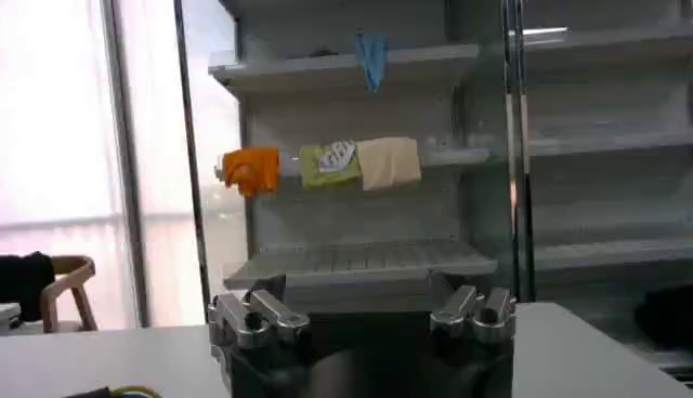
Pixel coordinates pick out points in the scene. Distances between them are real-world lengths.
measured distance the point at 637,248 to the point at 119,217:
227 centimeters
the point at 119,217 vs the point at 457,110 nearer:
the point at 457,110
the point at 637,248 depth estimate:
120 centimeters
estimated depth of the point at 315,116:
154 centimeters
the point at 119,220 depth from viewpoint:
185 centimeters
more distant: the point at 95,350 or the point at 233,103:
the point at 233,103
